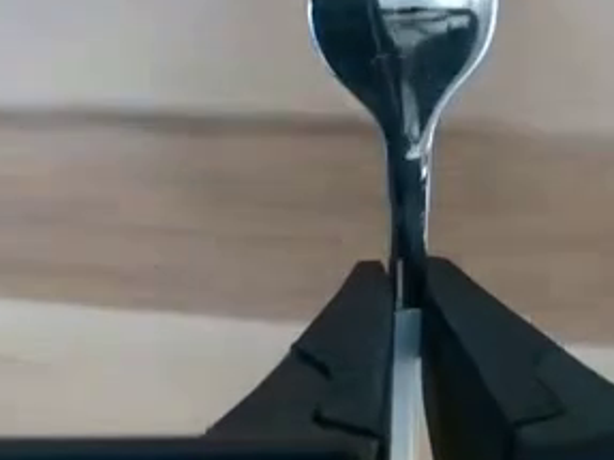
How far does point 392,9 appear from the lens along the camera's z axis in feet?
0.291

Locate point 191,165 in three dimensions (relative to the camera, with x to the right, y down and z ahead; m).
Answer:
(-0.023, -0.013, 0.140)

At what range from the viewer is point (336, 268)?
145 mm

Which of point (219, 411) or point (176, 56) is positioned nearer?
point (176, 56)

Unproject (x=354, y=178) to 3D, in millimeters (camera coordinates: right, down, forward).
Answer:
(10, -10, 136)

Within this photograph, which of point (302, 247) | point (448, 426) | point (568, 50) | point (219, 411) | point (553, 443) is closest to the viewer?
point (553, 443)

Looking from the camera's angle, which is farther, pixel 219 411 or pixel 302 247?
pixel 219 411

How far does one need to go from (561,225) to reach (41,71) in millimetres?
107

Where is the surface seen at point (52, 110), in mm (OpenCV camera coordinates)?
(-51, -24, 139)

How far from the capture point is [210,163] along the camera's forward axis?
139 millimetres

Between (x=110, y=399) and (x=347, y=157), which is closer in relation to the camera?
(x=347, y=157)

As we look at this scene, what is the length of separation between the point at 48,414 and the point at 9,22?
93mm

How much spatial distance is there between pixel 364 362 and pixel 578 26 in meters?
0.080

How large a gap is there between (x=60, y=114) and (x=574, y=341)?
11.5 cm

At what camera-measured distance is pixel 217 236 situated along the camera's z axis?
14.6cm

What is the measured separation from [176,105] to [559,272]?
0.083 meters

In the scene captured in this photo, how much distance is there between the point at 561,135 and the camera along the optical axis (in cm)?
12.7

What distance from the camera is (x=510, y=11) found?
0.389ft

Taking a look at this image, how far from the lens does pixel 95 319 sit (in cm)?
15.9

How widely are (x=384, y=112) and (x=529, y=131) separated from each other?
0.047 m

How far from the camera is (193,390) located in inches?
6.43

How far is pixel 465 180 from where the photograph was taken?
0.133m

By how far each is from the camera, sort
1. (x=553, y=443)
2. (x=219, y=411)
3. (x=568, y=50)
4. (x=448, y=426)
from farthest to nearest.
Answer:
(x=219, y=411) > (x=568, y=50) > (x=448, y=426) > (x=553, y=443)
